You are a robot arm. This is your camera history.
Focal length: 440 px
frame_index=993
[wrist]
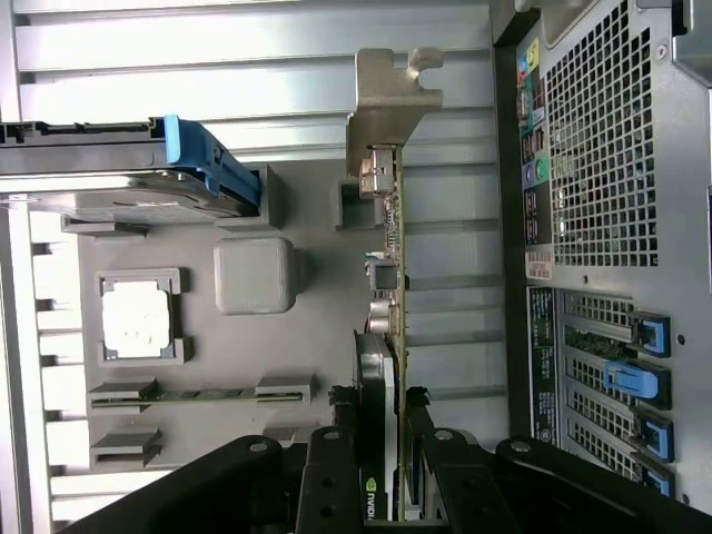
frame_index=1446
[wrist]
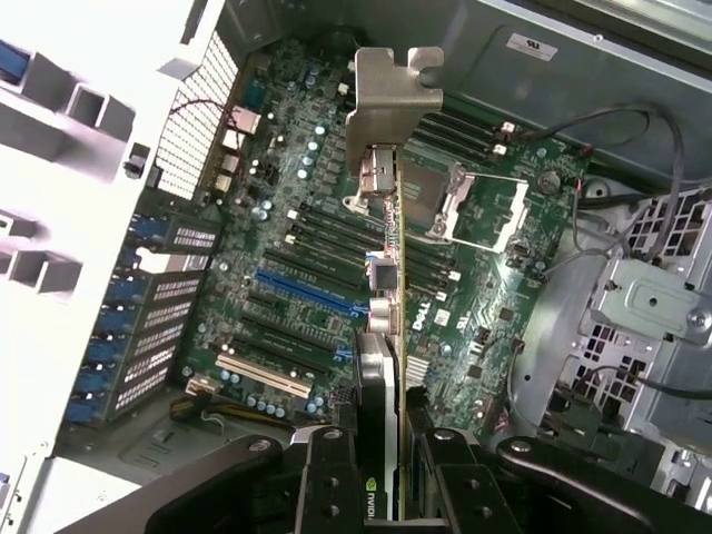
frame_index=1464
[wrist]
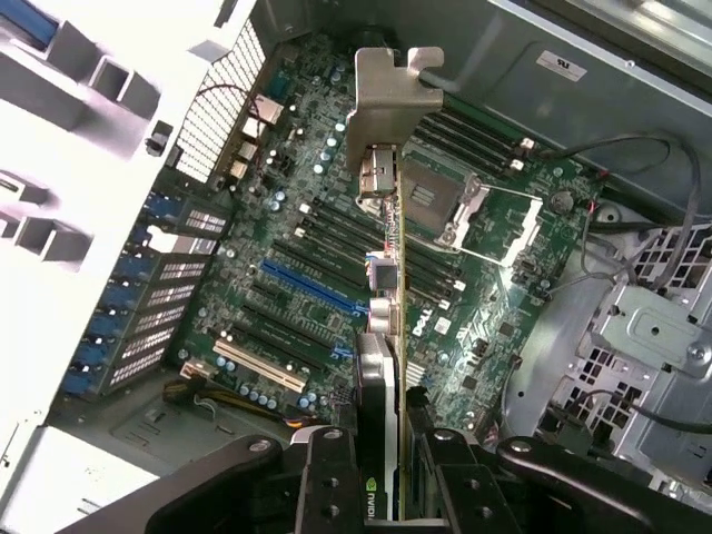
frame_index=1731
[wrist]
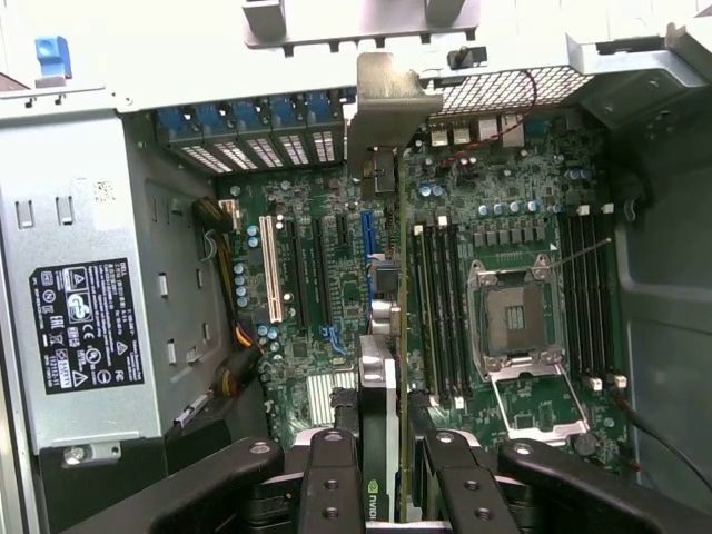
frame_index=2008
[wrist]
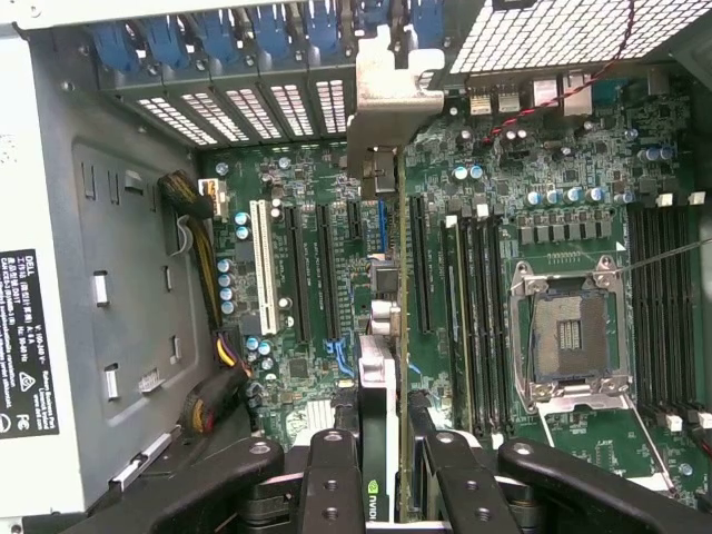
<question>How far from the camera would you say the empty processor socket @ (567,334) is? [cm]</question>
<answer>~29.1 cm</answer>
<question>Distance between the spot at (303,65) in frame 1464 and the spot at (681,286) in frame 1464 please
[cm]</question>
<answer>~36.4 cm</answer>
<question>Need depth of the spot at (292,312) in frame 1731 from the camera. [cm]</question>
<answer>~36.5 cm</answer>
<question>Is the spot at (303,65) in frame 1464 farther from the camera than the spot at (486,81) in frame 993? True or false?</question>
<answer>True</answer>
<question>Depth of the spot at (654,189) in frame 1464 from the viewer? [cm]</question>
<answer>~37.9 cm</answer>
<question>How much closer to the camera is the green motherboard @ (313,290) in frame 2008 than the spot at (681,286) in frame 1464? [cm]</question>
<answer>4.9 cm</answer>
